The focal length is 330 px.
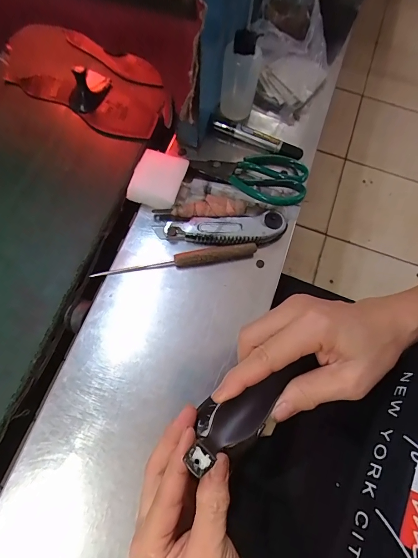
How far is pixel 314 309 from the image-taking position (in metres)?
0.229

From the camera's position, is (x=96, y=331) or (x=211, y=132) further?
(x=211, y=132)

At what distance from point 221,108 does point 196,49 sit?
173mm

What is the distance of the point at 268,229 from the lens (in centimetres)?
40.8

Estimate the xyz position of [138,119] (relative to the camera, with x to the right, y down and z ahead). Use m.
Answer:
(-0.114, -0.255, 0.532)

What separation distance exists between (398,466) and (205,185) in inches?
13.54

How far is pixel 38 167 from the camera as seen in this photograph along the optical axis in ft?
1.538

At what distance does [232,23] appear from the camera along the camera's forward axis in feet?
1.361

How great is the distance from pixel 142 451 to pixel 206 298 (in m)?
0.176

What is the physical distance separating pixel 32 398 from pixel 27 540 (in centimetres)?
12.9

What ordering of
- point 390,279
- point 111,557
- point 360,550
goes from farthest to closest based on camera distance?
point 390,279
point 111,557
point 360,550

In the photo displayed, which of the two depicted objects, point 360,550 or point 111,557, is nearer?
point 360,550

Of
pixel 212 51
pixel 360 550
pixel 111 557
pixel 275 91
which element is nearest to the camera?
pixel 360 550

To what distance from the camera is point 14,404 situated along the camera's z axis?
14.32 inches

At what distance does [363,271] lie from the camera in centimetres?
127.5

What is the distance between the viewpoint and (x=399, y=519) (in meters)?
0.188

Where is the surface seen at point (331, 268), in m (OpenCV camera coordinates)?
(0.472, -0.041, 1.277)

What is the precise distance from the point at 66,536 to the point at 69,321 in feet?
0.703

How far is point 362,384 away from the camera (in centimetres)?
22.4

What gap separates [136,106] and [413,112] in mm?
1368

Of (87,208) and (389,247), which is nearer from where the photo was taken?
(87,208)

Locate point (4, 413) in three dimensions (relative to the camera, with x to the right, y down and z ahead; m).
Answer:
(-0.222, 0.145, 0.359)

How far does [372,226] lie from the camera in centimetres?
129.9
